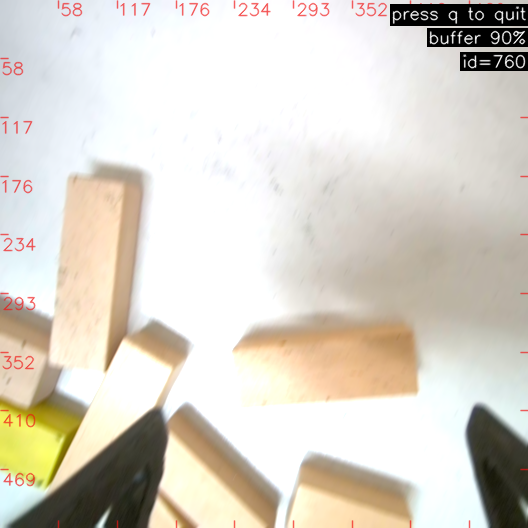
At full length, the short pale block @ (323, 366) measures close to 9 cm.
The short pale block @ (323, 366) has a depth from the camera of 15 cm.
